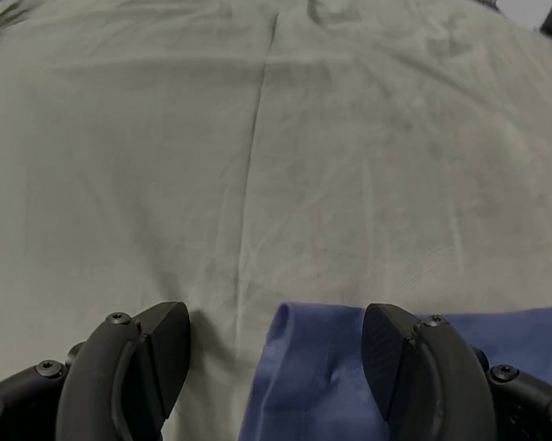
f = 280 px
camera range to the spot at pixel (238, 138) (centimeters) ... 15.5
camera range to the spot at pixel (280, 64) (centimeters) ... 18.5
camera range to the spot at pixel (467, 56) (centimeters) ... 21.7
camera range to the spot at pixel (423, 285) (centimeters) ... 12.4
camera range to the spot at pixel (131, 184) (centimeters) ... 14.0
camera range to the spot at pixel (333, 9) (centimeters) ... 23.2
